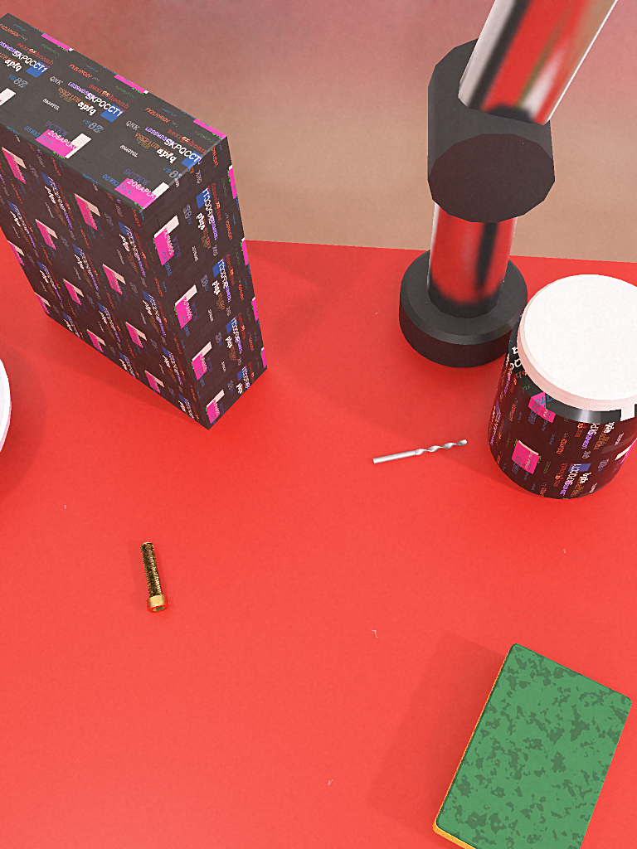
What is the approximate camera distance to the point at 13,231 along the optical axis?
539 mm

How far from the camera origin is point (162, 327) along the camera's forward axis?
1.612ft

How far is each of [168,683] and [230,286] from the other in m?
0.224

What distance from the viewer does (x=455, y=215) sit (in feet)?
1.554

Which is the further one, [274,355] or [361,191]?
[361,191]

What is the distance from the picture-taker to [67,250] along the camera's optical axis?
0.501m

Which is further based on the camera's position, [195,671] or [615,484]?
[615,484]

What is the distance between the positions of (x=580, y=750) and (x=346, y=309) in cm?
31.7

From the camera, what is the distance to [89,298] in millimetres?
538

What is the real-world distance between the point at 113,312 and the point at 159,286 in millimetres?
88

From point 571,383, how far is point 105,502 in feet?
0.945

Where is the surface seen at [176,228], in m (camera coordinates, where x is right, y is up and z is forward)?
(-0.068, 0.094, 0.429)

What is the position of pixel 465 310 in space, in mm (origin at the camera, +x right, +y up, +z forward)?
(92, 71, 563)

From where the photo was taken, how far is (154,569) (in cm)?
52.6

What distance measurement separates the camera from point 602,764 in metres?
0.443

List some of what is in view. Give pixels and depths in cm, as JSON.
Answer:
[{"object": "box", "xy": [127, 223], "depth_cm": 41.8}, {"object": "bolt", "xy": [153, 580], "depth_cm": 52.1}]

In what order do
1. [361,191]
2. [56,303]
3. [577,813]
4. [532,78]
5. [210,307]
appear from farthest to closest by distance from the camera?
[361,191] > [56,303] > [210,307] > [577,813] > [532,78]

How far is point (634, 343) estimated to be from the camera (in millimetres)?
455
